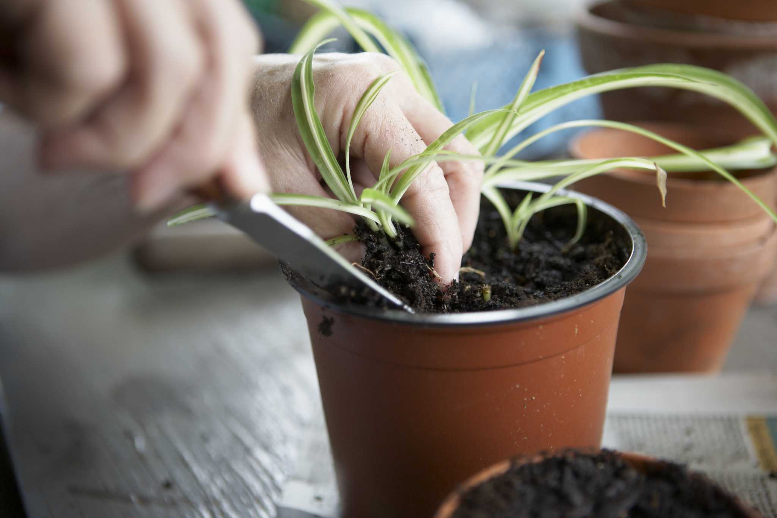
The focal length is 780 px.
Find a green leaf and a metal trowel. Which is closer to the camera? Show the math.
Green leaf: pixel (316, 129), depth ≈ 31.8 cm
Metal trowel: pixel (298, 245), depth ≈ 27.8 cm
Comparison: 27.8 < 31.8
Answer: metal trowel
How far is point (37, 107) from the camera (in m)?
0.207
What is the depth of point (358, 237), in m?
0.351
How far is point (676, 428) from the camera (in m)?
0.459
